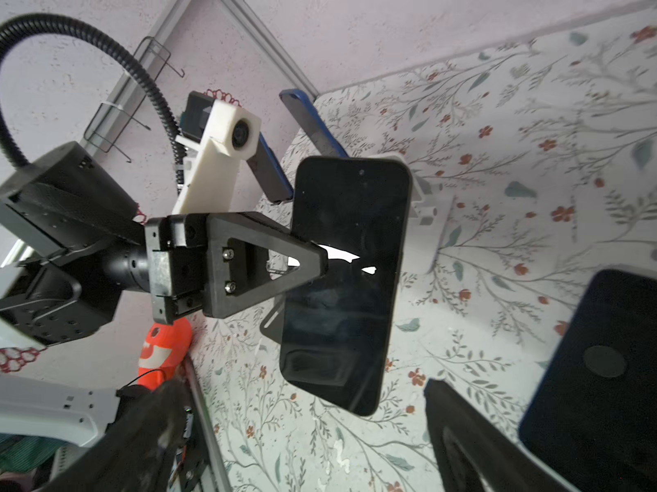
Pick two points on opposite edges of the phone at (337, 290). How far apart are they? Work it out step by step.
True size ≈ 14.2 cm
Edges: (322, 398), (357, 159)
Apparent size = √((357 - 322)² + (398 - 159)²) = 242 px
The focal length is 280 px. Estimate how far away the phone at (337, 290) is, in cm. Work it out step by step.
Depth = focal length · true size / apparent size = 280 · 14.2 / 242 = 16.4 cm
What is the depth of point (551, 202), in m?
0.27
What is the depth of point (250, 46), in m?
0.72
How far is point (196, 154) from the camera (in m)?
0.19
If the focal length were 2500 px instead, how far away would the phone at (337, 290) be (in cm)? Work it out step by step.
Depth = focal length · true size / apparent size = 2500 · 14.2 / 242 = 146.7 cm
